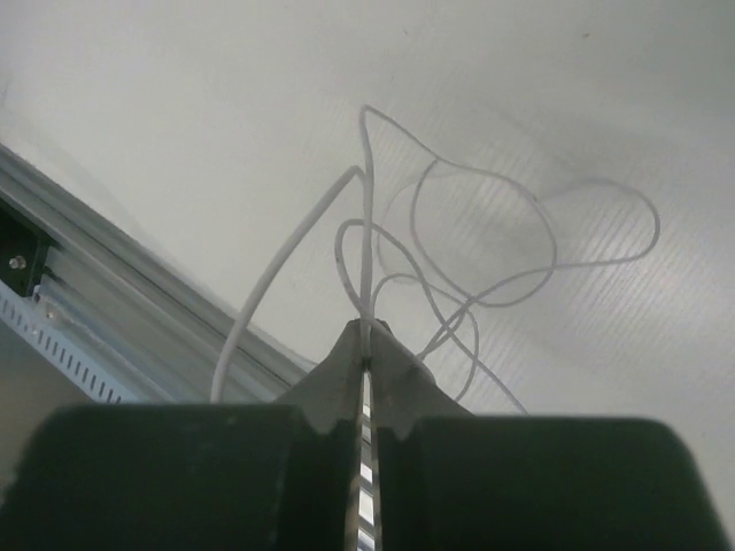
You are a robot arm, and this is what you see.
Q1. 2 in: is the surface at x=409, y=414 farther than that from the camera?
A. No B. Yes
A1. B.

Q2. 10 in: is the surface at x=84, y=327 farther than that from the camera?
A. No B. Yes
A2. B.

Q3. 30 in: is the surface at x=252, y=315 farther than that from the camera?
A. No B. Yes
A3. A.

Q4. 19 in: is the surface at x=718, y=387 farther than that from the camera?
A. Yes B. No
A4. B.

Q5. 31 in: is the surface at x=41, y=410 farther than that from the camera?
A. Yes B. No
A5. B.

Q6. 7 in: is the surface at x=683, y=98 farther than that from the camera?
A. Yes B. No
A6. A.

